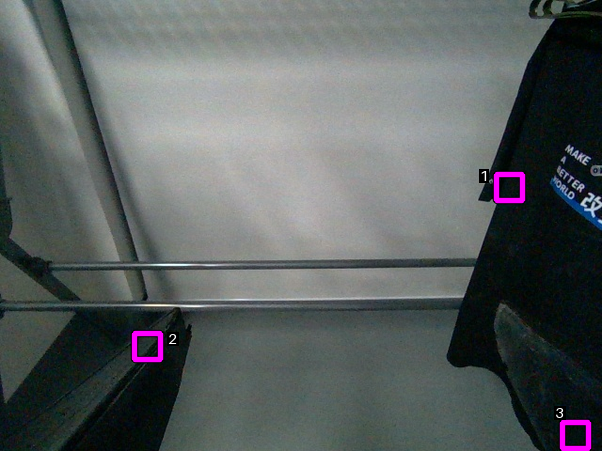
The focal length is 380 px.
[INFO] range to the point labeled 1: 68.5 centimetres.
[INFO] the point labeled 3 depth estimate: 7.3 centimetres.
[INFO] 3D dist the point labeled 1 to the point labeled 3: 70.5 centimetres.
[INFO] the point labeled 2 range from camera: 8.1 centimetres.
